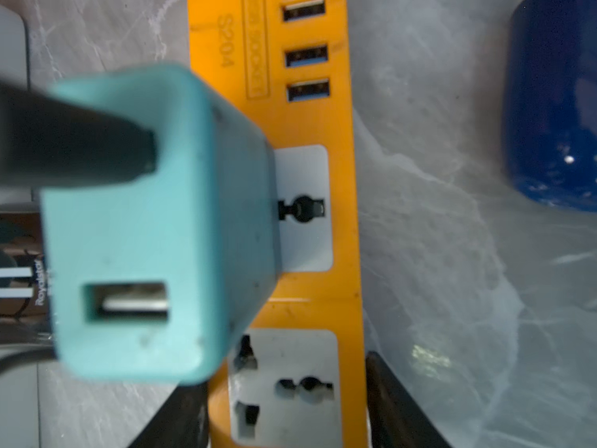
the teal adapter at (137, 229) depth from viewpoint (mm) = 34
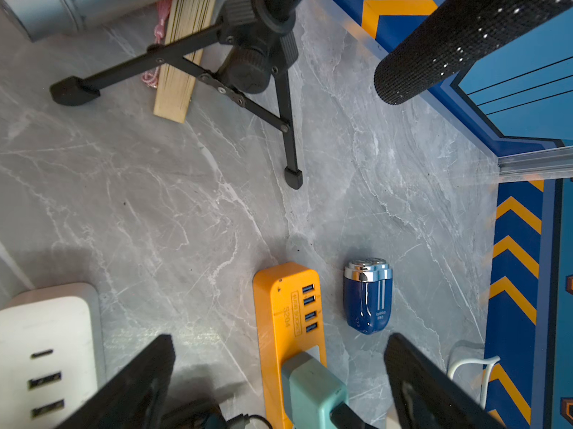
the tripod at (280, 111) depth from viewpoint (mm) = 161
